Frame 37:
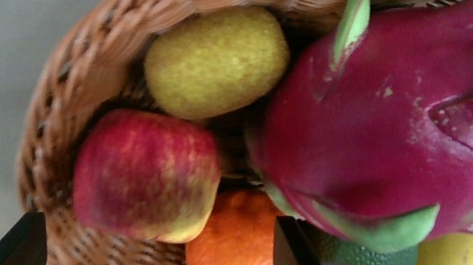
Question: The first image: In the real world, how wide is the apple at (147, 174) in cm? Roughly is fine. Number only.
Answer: 7

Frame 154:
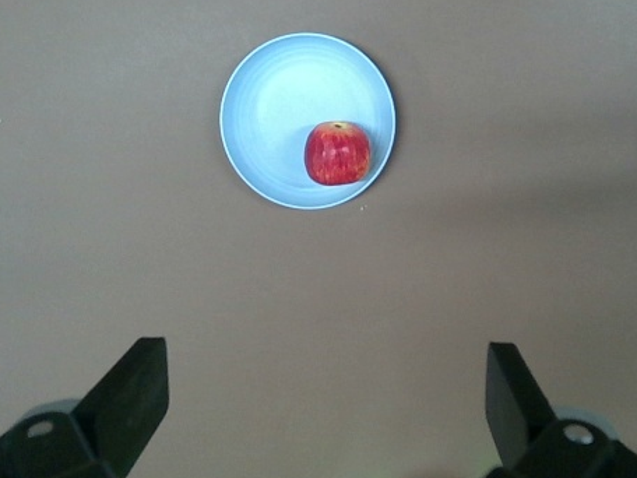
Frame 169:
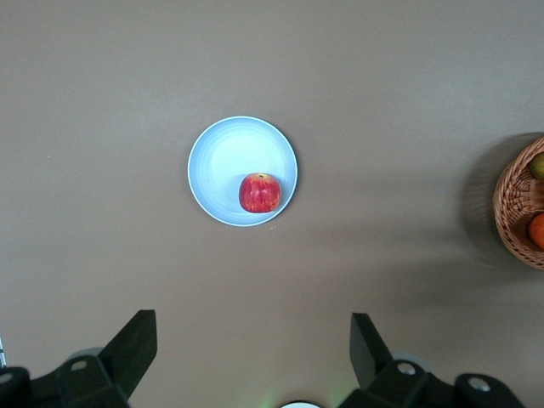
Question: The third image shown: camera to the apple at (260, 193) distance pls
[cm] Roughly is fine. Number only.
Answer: 56

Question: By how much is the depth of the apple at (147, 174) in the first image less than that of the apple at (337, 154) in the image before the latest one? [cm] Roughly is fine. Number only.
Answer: 41

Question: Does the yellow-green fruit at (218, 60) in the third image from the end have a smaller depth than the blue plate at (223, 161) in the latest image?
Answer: Yes

